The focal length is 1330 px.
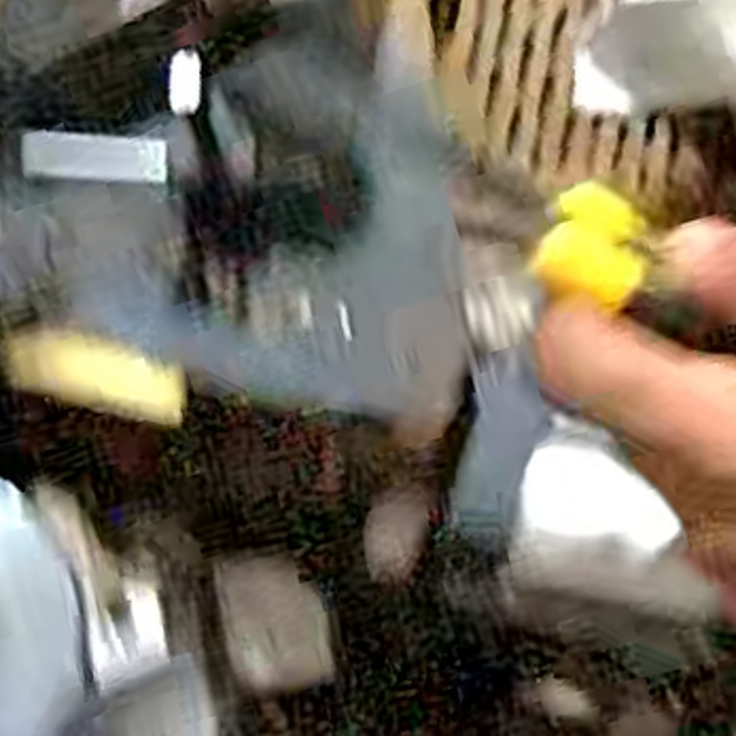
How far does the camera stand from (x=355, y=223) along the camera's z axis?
0.514 meters

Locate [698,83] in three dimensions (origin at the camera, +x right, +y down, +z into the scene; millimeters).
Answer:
(140, -120, 567)

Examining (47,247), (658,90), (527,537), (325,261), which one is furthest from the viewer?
(658,90)

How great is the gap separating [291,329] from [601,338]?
20.8cm

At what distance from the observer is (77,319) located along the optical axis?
0.455 m

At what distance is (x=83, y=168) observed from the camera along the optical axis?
1.570 feet

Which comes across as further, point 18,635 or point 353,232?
point 353,232

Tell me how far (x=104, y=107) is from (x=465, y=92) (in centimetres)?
16.9

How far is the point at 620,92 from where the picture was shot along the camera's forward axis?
0.568 meters

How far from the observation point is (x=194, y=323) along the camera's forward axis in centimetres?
46.8

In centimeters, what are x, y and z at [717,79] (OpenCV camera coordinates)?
(14.8, -12.2, 56.7)

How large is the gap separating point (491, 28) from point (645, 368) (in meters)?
0.336

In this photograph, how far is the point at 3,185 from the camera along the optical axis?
464 mm

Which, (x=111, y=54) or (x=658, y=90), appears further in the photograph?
(x=658, y=90)

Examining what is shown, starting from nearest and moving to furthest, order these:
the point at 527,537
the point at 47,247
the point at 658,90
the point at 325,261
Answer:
the point at 527,537, the point at 47,247, the point at 325,261, the point at 658,90

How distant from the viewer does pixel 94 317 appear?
0.457 m

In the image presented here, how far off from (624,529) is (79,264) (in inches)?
8.05

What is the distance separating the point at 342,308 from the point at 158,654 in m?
0.151

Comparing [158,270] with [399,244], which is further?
[399,244]

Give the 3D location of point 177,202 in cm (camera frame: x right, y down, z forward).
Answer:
(-6.8, -5.9, 47.8)

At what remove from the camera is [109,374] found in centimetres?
39.1

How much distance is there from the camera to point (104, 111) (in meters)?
0.491

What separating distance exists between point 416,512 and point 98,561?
0.106 meters
